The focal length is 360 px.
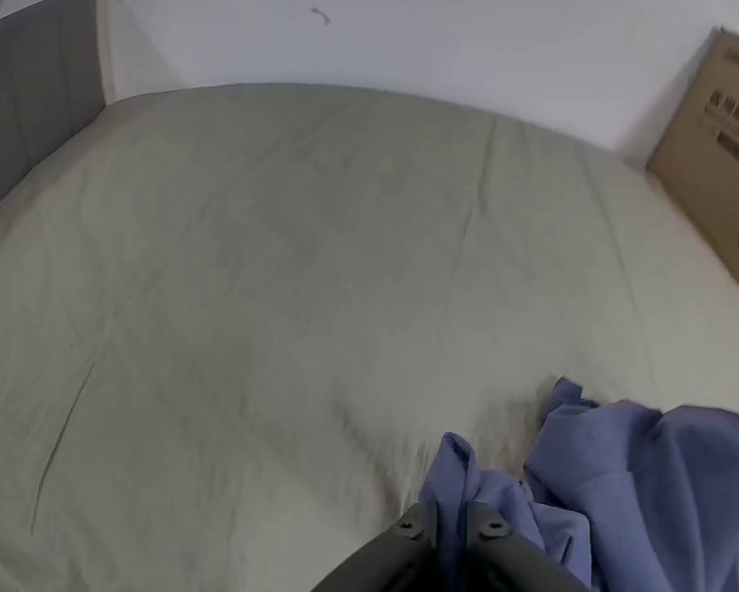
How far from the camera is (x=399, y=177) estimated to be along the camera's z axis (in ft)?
1.493

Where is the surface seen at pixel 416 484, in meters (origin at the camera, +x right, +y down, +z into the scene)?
(0.025, 0.116, 0.200)

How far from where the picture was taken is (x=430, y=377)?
0.254m

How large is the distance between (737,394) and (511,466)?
342 mm

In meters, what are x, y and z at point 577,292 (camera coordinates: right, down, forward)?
(0.217, -0.009, 0.338)

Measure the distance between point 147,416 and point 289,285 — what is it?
0.504 feet

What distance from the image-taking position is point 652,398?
0.250 metres

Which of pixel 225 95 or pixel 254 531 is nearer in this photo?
pixel 254 531

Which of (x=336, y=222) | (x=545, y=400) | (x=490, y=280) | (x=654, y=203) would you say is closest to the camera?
(x=545, y=400)

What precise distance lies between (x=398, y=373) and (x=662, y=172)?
96.4 cm

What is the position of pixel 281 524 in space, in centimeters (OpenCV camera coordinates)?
(-5.8, 12.8, 17.8)

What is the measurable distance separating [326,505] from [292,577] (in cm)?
4.8

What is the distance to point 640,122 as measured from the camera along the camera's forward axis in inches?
27.84

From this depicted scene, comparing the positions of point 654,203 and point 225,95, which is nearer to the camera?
point 654,203

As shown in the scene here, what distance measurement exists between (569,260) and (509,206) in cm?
11.1

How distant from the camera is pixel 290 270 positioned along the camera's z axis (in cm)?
31.9

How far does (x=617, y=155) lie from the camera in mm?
763

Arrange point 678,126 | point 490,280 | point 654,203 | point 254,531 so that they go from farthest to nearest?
point 678,126
point 654,203
point 490,280
point 254,531

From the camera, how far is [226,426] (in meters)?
0.218

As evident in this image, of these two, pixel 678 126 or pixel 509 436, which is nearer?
pixel 509 436

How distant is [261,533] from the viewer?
0.569 ft

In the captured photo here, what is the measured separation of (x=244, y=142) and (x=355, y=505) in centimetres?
50.6

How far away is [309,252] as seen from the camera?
338 millimetres
